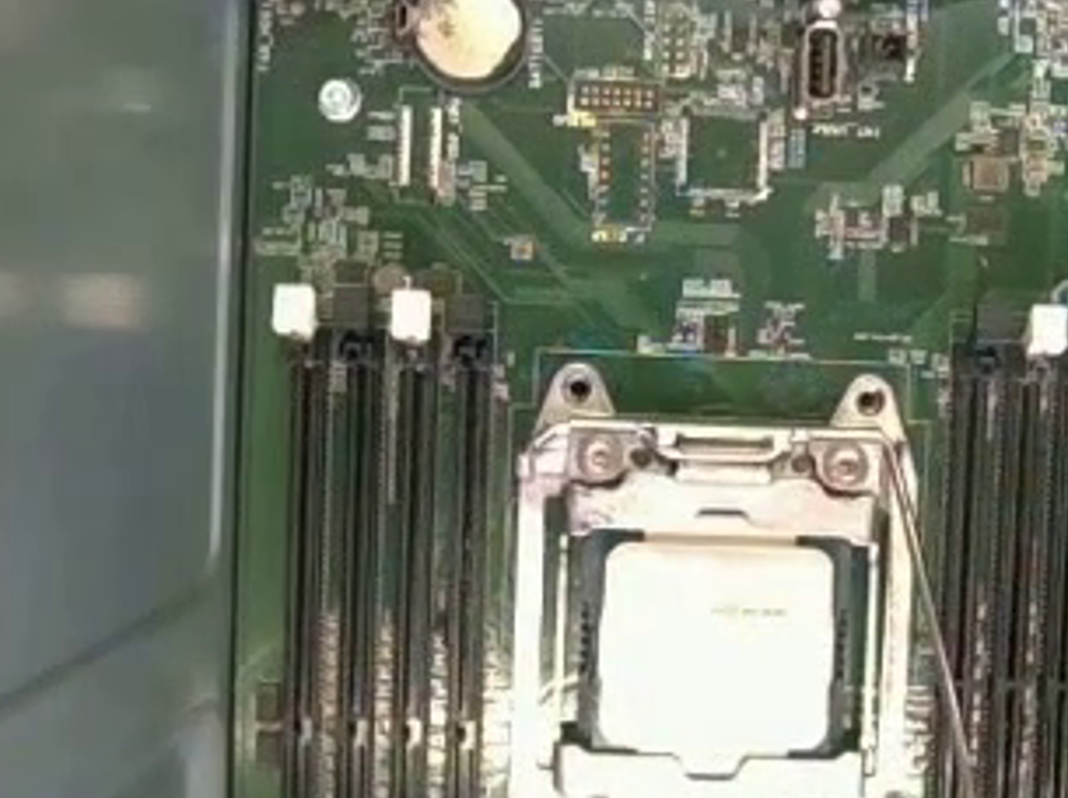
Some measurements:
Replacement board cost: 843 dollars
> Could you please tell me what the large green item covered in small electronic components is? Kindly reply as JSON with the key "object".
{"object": "motherboard"}
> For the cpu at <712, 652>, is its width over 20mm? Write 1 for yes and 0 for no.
1
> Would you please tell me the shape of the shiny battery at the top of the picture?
Round, like a coin
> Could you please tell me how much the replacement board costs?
843 dollars
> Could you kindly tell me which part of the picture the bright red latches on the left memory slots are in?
Those latches are white and black, not red; they're at the slots' upper ends.
